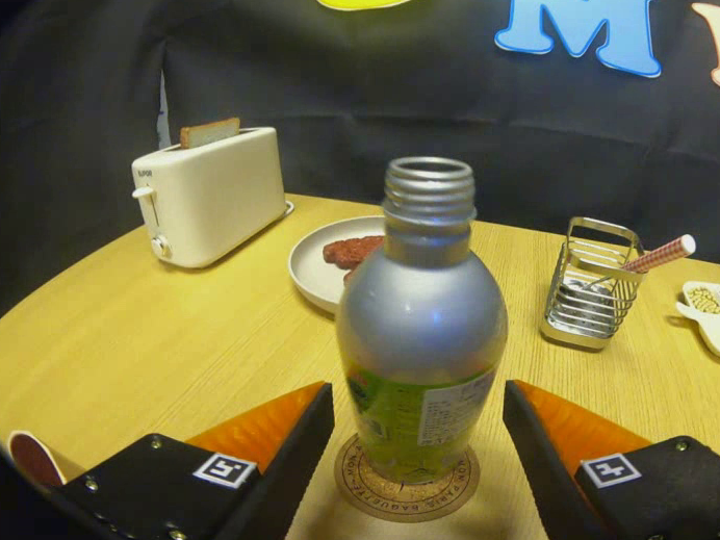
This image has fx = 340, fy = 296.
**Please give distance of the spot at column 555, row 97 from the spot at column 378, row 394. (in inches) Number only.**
21.7

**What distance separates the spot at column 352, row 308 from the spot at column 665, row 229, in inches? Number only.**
24.0

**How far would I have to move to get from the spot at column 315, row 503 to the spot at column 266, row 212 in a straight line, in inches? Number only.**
18.3

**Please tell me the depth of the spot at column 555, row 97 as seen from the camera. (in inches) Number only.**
16.0

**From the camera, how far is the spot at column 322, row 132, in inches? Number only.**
25.3

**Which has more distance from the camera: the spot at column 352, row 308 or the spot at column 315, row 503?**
spot at column 315, row 503

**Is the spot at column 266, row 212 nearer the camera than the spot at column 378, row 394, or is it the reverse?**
spot at column 378, row 394

